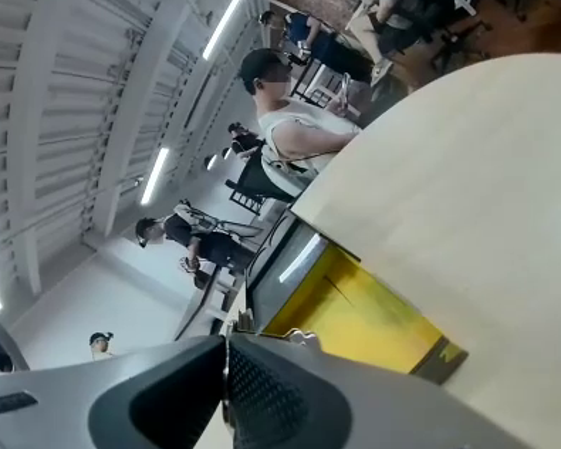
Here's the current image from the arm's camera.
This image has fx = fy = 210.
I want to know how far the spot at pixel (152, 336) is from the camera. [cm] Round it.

271

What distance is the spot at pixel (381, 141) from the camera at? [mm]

456

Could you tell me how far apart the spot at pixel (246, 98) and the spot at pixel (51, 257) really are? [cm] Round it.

519

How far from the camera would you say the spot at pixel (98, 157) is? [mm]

2259

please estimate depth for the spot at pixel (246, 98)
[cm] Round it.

478

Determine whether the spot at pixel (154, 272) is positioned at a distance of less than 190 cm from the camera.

No

